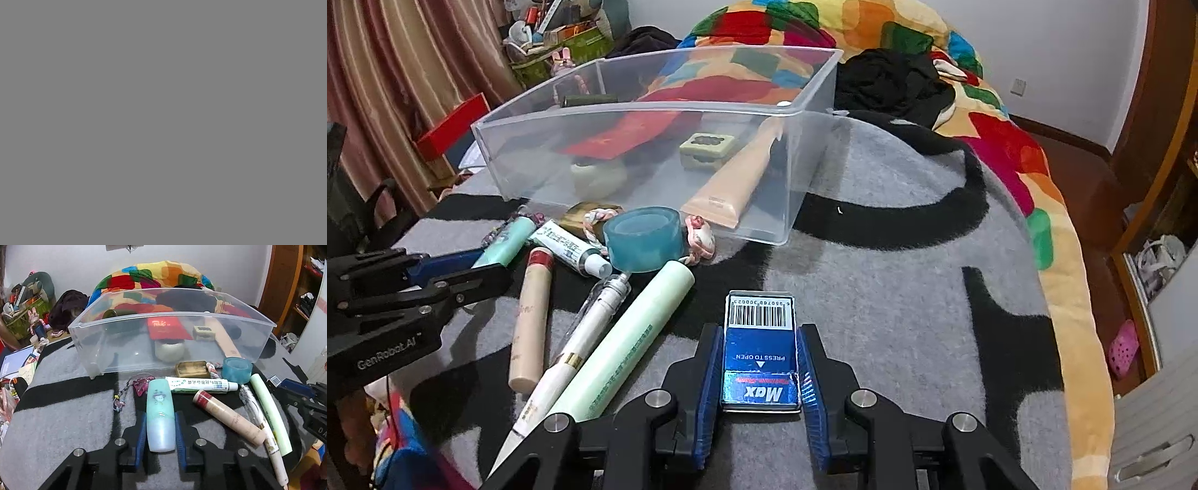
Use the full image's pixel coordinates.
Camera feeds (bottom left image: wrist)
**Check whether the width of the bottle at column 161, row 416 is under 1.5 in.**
yes

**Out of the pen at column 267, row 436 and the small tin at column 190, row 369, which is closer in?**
the pen

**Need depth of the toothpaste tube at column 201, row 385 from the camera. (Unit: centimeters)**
14.0 cm

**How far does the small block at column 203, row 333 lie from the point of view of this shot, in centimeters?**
14.1 cm

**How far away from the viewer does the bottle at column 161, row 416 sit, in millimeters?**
112 mm

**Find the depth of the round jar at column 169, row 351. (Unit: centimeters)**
15.7 cm

